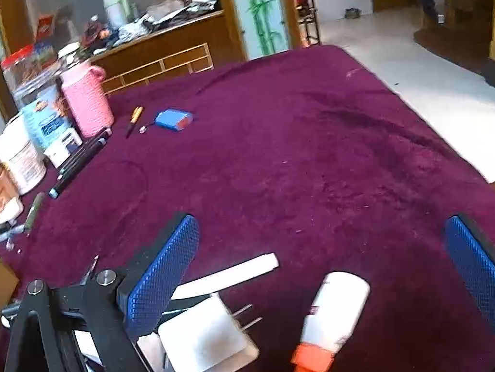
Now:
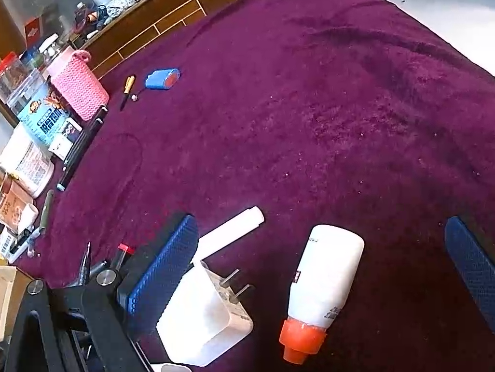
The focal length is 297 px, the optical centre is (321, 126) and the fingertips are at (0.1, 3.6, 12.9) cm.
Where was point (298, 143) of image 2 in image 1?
[310, 205]
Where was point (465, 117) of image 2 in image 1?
[453, 200]
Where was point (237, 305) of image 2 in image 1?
[246, 335]
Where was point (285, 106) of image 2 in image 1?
[298, 171]
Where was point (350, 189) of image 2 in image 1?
[354, 248]
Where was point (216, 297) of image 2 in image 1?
[228, 324]
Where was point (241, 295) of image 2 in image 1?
[251, 327]
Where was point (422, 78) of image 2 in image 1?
[421, 166]
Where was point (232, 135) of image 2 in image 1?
[245, 188]
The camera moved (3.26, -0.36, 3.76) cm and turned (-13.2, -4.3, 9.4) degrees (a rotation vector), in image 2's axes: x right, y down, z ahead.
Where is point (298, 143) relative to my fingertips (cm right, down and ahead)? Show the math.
In image 1: (310, 205)
Lens distortion: small
With the camera's turn undone = (310, 205) rotated by (13.2, 4.3, -9.4) degrees = (339, 134)
Disparity in x = 339 − 298 = 41 px
Pixels from centre = 339 − 321 = 18 px
Depth = (focal length × move right − pixels from centre × move ahead) / disparity = (297 × 3.26 − 18 × 3.76) / 41 = (968.22 − 67.68) / 41 = 900.54 / 41 = 22.0 cm
Right of the camera = (x − centre x) × depth / focal length = (298 − 321) × 22.0 / 297 = -1.7 cm
Down from the camera = (y − centre y) × depth / focal length = (143 − 126) × 22.0 / 297 = 1.3 cm
From the fingertips = (right, down, depth) − fingertips = (-1.7, 1.3, 22.0) − (0.1, 3.6, 12.9) = (-1.8, -2.3, 9.1) cm
Between the fingers? no
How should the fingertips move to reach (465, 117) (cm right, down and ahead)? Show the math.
In image 1: (453, 200)
Lens distortion: too large to triangulate
Estimated depth ≈ 17.5 cm
Right of the camera ≈ 9.3 cm
Down from the camera ≈ -0.6 cm
From the fingertips = (right, down, depth) − fingertips = (9.3, -0.6, 17.5) − (0.1, 3.6, 12.9) = (9.2, -4.2, 4.6) cm
Between the fingers? no
